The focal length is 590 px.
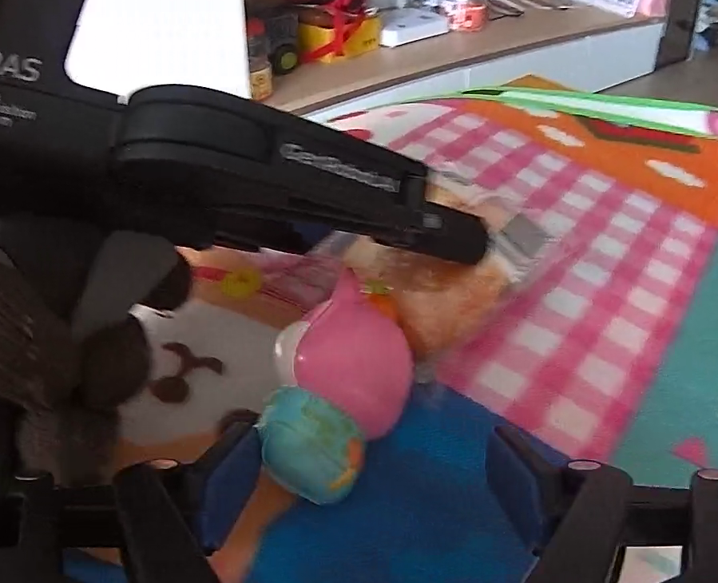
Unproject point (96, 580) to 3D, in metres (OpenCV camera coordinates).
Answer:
(-0.082, 0.089, 0.157)

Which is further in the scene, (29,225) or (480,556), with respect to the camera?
(480,556)

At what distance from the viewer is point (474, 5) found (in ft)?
4.538

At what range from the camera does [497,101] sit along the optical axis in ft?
1.338

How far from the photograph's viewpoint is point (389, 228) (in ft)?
0.578

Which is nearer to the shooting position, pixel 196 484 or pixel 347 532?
pixel 196 484

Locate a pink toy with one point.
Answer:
(342, 388)

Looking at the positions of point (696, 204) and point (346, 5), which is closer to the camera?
point (696, 204)

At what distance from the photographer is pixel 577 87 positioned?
1672 mm

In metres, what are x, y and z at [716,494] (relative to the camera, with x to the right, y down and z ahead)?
(0.055, 0.031, 0.076)

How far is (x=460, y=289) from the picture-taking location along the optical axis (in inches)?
8.52

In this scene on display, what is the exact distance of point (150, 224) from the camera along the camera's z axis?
166 mm

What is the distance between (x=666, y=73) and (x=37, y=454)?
2464 mm

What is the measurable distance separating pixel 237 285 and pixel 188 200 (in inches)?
4.17

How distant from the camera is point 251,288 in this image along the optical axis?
0.256 meters

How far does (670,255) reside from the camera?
0.927 ft

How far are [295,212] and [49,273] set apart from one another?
71 millimetres

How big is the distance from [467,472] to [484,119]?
0.262m
